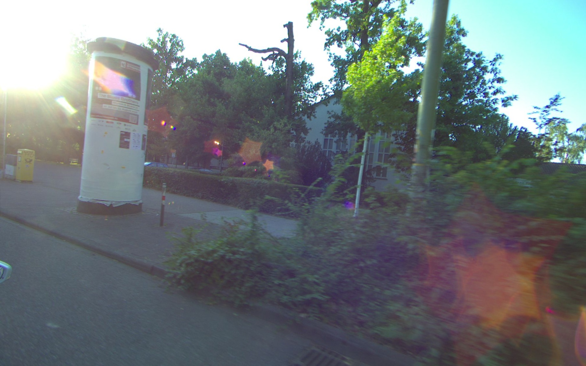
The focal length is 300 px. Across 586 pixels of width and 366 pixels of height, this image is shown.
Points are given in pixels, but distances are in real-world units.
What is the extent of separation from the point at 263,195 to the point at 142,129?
15.3 feet

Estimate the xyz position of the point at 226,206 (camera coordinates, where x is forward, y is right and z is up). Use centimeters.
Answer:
(1162, -264, -57)

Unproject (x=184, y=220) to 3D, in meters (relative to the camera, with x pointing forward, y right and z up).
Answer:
(7.84, -2.86, -0.74)

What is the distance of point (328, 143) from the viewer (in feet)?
89.2

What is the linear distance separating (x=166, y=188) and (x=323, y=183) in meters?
11.6

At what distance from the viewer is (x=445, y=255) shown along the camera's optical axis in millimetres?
2758

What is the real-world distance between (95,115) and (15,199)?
12.8 feet

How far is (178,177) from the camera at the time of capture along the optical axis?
47.2 ft

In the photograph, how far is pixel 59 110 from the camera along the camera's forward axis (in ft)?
90.9

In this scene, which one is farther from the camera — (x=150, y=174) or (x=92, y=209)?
(x=150, y=174)

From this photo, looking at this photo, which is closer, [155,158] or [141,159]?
[141,159]

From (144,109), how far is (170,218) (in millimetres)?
2875

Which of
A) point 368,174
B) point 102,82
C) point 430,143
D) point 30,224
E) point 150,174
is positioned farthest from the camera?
point 368,174

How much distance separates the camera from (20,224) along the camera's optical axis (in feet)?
20.8

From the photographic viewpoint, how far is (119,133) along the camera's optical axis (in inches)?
295

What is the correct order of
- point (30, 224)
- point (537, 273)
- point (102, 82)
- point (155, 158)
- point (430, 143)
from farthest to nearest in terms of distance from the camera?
point (155, 158)
point (102, 82)
point (30, 224)
point (430, 143)
point (537, 273)

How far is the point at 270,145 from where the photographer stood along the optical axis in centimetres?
1750

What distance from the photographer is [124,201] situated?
25.4 feet

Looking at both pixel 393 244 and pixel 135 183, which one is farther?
pixel 135 183

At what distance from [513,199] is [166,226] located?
6582 mm

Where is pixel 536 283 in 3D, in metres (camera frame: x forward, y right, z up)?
(3.28, 2.64, -0.96)

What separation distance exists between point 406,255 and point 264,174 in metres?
12.3

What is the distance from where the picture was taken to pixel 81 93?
2832 cm
